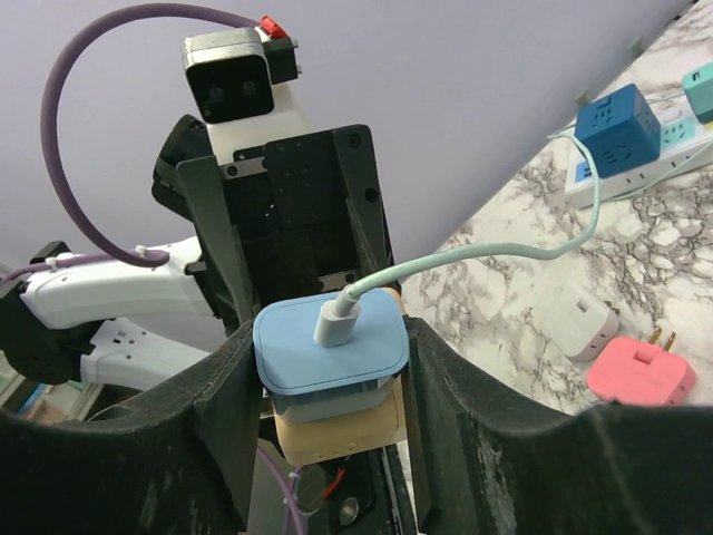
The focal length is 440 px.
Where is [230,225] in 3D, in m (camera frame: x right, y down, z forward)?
(-0.066, -0.023, 0.221)

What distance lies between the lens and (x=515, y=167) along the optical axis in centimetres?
72.8

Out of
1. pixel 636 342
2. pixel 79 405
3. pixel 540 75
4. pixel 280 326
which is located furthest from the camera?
pixel 79 405

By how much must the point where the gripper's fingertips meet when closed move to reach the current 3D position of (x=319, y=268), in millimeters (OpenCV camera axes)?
(-19, -21, 118)

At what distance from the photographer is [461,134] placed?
69.6 cm

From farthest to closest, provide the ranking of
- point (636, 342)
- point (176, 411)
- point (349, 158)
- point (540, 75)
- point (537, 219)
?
point (540, 75) → point (537, 219) → point (636, 342) → point (349, 158) → point (176, 411)

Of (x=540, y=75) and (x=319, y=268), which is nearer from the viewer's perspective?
(x=319, y=268)

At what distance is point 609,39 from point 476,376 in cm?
77.0

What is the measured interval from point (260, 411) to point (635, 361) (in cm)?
33.7

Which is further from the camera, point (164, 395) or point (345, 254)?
point (345, 254)

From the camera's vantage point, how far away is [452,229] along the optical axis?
30.04 inches

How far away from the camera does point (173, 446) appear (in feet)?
0.204

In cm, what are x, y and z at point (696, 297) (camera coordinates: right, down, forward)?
(27.6, 2.2, 35.4)

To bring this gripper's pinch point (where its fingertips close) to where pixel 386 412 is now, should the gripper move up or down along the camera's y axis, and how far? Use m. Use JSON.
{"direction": "down", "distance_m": 0.029}

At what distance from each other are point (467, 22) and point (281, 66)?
0.503m

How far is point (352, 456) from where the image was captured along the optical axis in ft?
1.788

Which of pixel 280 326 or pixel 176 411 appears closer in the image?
pixel 176 411

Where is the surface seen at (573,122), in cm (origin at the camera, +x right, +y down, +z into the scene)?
(32.0, -22.3, 65.0)

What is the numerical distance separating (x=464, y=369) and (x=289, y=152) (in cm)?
18.3

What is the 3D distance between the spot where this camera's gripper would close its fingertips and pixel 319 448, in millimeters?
44

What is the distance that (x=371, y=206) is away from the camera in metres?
0.232

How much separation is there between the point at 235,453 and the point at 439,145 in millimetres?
670

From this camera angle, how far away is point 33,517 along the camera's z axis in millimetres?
41

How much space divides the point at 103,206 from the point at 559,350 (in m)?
0.653

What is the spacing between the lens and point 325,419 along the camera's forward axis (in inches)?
5.88

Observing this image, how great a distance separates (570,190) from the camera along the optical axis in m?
0.504

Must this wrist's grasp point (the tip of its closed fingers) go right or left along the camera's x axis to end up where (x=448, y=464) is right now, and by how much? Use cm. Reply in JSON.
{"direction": "right", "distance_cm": 2.0}
